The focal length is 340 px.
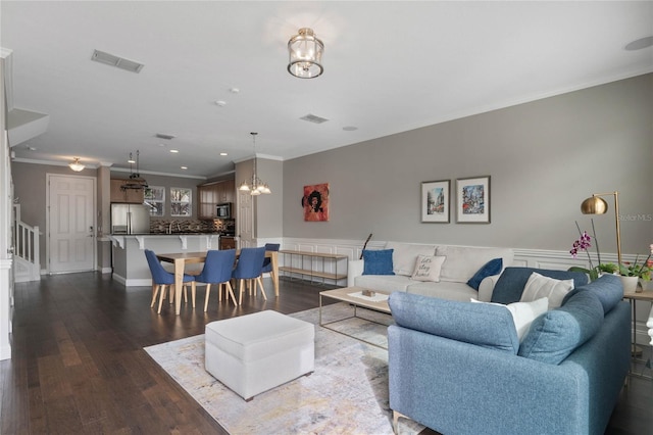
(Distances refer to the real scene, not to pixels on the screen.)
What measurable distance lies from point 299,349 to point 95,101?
398 centimetres

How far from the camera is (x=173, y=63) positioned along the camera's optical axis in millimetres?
3246

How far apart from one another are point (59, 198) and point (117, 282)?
10.8ft

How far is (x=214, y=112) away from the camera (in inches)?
185

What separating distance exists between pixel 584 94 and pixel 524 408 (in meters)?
3.74

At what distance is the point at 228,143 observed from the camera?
6.50m

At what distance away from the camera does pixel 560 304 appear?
2301mm

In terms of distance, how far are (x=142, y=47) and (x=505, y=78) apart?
359cm

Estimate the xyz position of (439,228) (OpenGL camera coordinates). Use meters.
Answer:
(1.68, -0.16, -5.02)

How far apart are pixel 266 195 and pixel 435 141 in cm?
403

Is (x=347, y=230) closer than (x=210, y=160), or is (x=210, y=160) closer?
(x=347, y=230)

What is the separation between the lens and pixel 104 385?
2.57 m

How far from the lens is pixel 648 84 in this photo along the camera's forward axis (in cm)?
336

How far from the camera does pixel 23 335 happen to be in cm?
369

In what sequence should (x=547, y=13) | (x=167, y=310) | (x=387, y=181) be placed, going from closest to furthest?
(x=547, y=13) → (x=167, y=310) → (x=387, y=181)

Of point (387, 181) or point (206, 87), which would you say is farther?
point (387, 181)

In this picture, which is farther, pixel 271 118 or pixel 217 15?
pixel 271 118

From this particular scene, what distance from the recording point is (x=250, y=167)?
25.3 feet

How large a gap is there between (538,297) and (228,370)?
7.65ft

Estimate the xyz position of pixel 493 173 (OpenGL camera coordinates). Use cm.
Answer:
(221, 59, -446)

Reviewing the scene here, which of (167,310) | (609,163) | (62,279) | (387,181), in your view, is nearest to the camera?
(609,163)

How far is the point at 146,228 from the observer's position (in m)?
9.11

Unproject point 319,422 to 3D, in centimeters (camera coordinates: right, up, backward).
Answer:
(-4, -128, -211)
